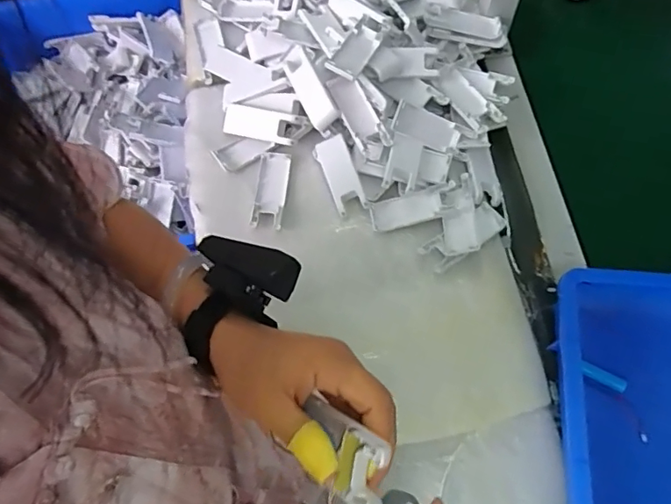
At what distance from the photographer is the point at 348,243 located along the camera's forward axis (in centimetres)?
61.4

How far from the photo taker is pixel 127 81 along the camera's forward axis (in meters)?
0.901

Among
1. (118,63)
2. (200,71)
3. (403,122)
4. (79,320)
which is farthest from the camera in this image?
(118,63)

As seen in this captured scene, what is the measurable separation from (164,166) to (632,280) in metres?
0.645

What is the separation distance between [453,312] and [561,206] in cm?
19.0

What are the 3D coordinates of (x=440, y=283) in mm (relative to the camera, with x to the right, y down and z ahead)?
(120, 35, 588)

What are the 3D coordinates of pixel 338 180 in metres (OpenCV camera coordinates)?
(0.003, -0.088, 0.634)

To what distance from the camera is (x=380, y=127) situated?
0.619 meters

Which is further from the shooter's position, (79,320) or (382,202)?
(382,202)

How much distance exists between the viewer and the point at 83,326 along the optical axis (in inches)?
10.77

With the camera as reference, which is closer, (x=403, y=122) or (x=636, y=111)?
(x=403, y=122)

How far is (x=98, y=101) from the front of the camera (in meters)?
0.894

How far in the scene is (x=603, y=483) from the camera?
0.518m

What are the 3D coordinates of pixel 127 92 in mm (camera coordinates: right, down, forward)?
(-363, -278, 899)

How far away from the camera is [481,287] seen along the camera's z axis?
1.896 feet

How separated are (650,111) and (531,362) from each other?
483mm

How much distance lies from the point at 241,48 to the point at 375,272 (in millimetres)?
368

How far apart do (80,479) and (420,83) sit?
0.550 metres

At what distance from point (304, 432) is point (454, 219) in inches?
15.46

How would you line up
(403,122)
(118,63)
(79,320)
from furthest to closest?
(118,63) > (403,122) > (79,320)

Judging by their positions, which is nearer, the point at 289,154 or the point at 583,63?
the point at 289,154

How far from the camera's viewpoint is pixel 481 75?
2.153 ft

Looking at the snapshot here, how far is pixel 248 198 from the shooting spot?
0.642 metres
